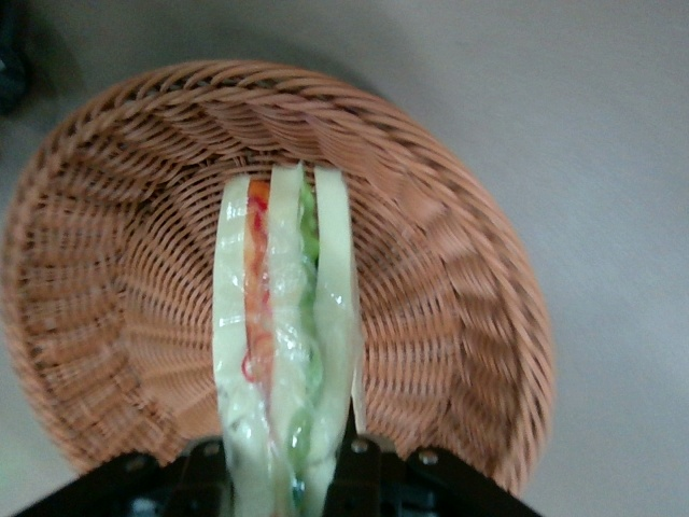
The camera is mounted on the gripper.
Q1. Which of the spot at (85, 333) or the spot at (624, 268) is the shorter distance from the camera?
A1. the spot at (624, 268)

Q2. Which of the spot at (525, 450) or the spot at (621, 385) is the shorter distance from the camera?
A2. the spot at (525, 450)

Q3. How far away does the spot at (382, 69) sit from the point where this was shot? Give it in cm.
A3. 20.5 centimeters

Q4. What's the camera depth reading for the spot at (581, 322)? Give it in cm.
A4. 22.0 centimeters

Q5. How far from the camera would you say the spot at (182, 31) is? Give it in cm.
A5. 21.9 centimeters

